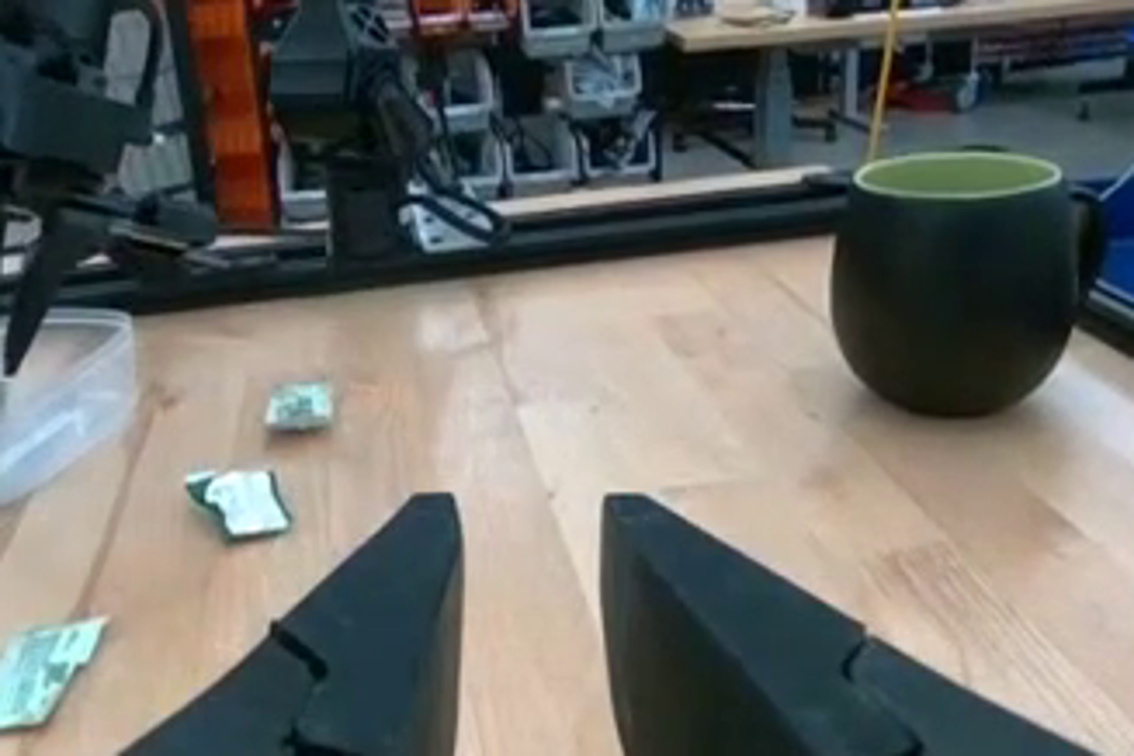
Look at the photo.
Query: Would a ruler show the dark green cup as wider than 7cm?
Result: Yes.
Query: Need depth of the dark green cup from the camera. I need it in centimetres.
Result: I'd estimate 46.4cm.
